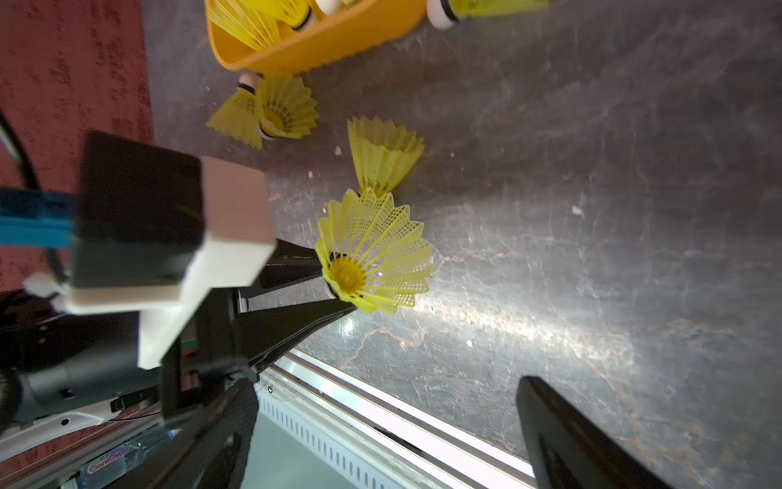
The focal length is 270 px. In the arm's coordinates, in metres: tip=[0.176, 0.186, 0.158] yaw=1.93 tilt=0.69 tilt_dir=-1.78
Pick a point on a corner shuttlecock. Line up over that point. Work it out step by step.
Corner shuttlecock: pixel (378, 175)
Going straight down, the gripper lands at: (496, 290)
Error right in the picture ≈ -0.082 m
Error up in the picture ≈ 0.083 m
Picture right, in the arm's axes = (cos(yaw), sin(yaw)) = (cos(1.93), sin(1.93)) = (-0.352, 0.936)
Picture up, in the arm's axes = (-sin(yaw), cos(yaw)) = (-0.936, -0.352)
Move = error right * picture right + error up * picture up = -0.082 * (-0.352, 0.936) + 0.083 * (-0.936, -0.352) = (-0.049, -0.106) m
Target = tip + move = (0.176, 0.186) + (-0.049, -0.106) = (0.127, 0.080) m
Length of the move = sqrt((-0.049)^2 + (-0.106)^2) = 0.117 m
Lined up to begin with (within 0.02 m)? 0.117 >= 0.02, so no
